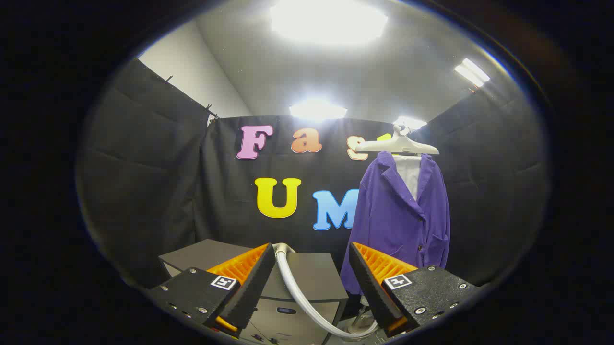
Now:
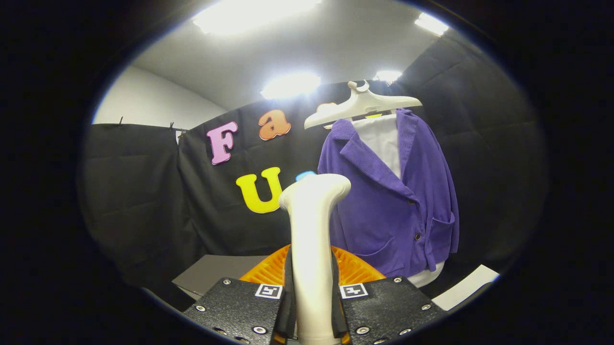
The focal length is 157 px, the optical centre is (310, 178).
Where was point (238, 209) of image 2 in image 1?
[247, 206]
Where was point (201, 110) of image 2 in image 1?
[233, 105]
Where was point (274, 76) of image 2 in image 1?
[308, 96]
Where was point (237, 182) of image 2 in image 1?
[256, 181]
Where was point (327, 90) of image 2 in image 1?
[359, 125]
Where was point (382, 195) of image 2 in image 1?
[402, 211]
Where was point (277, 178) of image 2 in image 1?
[296, 188]
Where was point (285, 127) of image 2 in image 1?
[316, 147]
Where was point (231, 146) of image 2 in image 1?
[262, 147]
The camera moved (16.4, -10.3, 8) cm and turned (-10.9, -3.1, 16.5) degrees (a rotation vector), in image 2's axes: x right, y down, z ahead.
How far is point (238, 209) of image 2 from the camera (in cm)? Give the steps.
Match in image 1: (247, 206)
Lens distortion: too large to triangulate
Depth by eye ~ 96.3 cm
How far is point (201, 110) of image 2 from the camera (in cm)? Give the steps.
Match in image 1: (233, 105)
Lens distortion: too large to triangulate
Depth by eye ~ 174.1 cm
